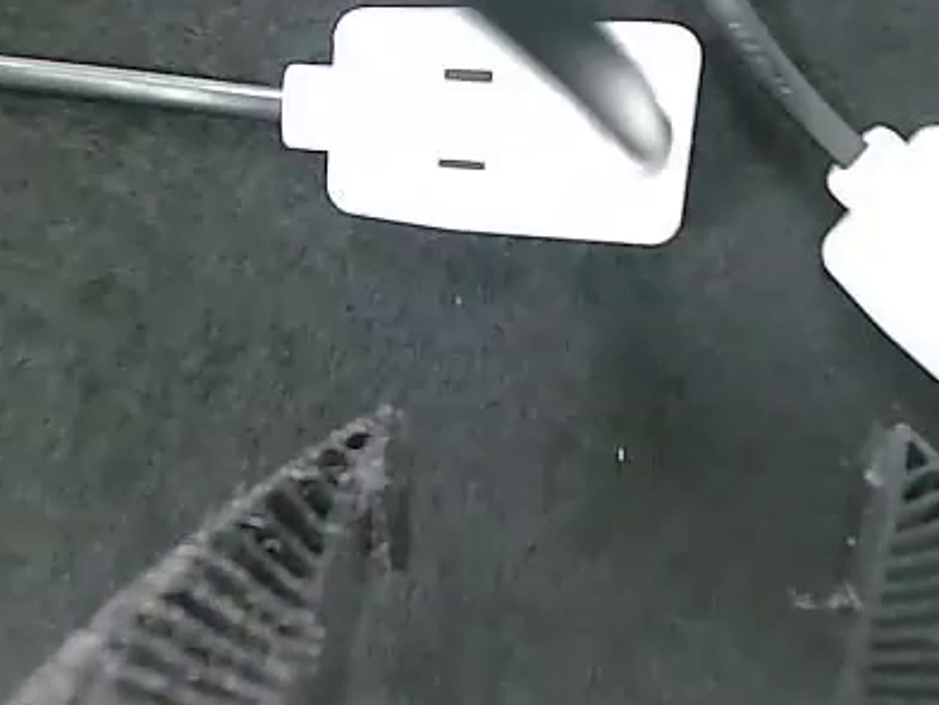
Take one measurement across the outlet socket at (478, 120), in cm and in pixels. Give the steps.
Physical size ≈ 5.9 cm
Opposite edges: (284, 107), (691, 136)
Apparent size = √((691 - 284)² + (136 - 107)²) = 408 px
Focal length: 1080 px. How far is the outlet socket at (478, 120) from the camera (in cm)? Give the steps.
Depth = focal length × physical size / apparent size = 1080 × 5.9 / 408 = 15.6 cm
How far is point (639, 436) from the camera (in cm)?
17.3
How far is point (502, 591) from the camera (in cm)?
17.6
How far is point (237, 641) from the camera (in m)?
0.094
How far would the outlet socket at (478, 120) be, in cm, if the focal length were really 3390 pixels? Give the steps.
Depth = focal length × physical size / apparent size = 3390 × 5.9 / 408 = 49.0 cm
